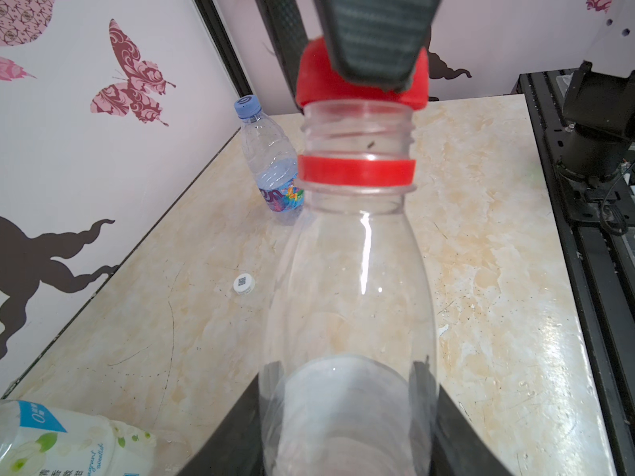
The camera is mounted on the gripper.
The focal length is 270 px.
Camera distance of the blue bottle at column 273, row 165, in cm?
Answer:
39.3 centimetres.
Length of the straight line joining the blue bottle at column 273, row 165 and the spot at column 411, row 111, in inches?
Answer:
13.9 inches.
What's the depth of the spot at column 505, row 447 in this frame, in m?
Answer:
0.220 metres.
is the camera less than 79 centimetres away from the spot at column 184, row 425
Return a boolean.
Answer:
True
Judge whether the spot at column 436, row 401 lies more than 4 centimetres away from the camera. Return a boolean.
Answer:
True
